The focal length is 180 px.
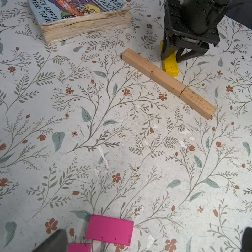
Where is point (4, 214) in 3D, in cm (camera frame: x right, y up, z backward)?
(-16.0, -11.2, -25.9)

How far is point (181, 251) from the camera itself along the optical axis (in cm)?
23.3

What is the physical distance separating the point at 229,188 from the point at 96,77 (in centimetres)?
31.8

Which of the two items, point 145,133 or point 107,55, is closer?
point 145,133

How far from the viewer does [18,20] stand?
1.434 ft

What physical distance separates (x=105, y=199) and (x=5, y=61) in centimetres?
31.2

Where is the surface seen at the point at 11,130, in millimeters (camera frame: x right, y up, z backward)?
(-179, -8, -316)

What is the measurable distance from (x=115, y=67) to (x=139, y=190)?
0.243 metres

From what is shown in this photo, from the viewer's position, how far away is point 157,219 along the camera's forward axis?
0.254 meters

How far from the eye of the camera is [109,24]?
427 mm

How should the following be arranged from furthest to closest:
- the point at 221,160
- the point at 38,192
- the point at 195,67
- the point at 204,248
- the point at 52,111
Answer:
the point at 195,67 > the point at 52,111 > the point at 221,160 > the point at 38,192 > the point at 204,248

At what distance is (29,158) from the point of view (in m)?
0.294

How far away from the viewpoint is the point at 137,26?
45.4 centimetres

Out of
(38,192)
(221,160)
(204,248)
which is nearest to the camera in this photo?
(204,248)

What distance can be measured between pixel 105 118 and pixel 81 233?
0.576 ft

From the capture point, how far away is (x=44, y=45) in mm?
408

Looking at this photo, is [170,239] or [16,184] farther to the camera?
[16,184]

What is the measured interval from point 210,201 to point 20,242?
0.273 meters

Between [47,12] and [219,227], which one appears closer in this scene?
[219,227]

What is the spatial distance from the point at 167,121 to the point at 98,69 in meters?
0.175

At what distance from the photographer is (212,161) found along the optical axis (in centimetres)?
29.6

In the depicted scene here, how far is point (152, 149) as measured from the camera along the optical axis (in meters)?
0.304

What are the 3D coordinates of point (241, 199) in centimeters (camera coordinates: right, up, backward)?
(19.6, -11.6, -26.6)
